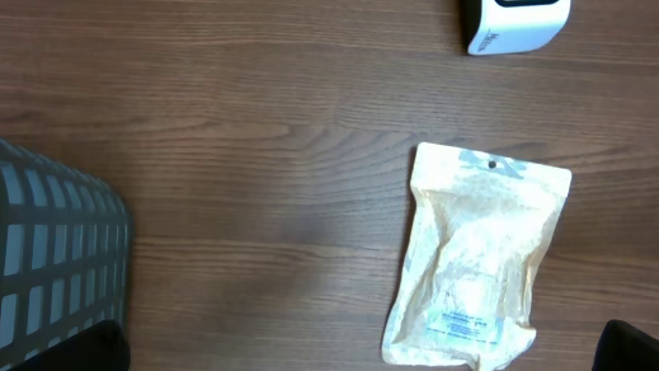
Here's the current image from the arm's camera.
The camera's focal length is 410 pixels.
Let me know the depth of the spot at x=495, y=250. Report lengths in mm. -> 409 mm
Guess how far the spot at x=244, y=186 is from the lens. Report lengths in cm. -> 43.1 cm
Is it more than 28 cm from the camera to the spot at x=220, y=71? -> Yes
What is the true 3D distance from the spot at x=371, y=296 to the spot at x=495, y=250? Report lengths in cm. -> 13.5 cm
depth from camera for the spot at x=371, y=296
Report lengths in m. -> 0.428 m
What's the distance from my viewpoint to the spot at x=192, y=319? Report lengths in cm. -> 41.8 cm
